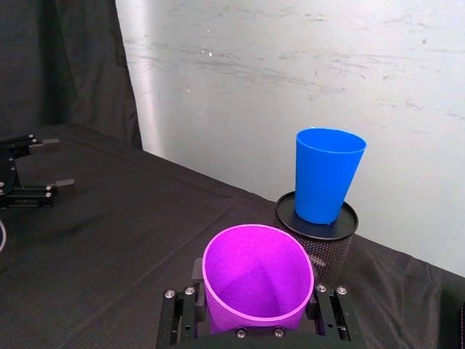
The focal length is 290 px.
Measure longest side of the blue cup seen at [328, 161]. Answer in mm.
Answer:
My estimate is 95 millimetres.
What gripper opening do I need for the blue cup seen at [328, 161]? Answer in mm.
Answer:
51 millimetres, roughly.
